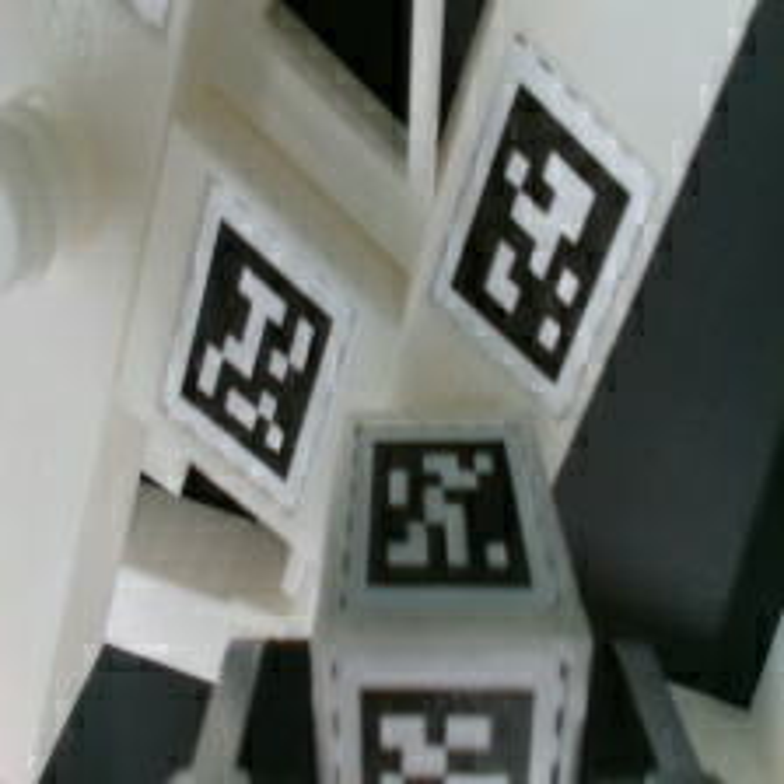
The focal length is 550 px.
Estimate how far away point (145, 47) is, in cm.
8.5
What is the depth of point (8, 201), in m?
0.076
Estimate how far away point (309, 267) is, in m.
0.091
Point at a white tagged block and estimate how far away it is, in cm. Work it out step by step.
Pixel: (554, 208)
Endpoints: (463, 202), (628, 260)
Size in pixels = √((628 − 463)² + (260 − 202)²) = 175 px
Actual size ≈ 2.7 cm
Depth = focal length × actual size / size in pixels = 550 × 2.7 / 175 = 8.5 cm
